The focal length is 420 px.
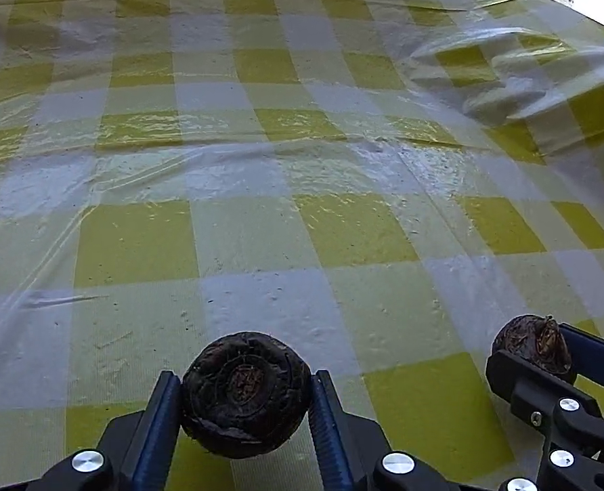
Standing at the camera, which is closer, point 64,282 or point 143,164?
point 64,282

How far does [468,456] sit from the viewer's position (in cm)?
14.2

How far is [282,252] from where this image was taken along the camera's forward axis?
20.2cm

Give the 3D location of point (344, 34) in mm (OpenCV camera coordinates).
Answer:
(53, -232, 418)

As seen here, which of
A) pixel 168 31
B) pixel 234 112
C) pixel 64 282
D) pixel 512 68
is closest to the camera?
pixel 64 282

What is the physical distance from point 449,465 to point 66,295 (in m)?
0.17

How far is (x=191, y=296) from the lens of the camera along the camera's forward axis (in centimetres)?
17.3

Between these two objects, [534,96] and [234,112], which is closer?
[234,112]

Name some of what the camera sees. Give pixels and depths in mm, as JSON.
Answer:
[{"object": "checked tablecloth", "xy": [137, 252], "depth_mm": 185}]

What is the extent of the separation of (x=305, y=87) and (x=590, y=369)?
31.1 cm

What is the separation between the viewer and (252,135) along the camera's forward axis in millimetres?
279

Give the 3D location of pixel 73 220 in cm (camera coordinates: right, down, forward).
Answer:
(-11.6, -1.5, 19.2)

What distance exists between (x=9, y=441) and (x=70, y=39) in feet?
1.22

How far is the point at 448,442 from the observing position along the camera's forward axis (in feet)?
0.48

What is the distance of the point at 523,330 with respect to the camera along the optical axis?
0.507 ft

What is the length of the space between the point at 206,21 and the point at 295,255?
12.21 inches

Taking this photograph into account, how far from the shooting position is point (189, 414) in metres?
0.11

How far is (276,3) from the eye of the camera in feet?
1.35
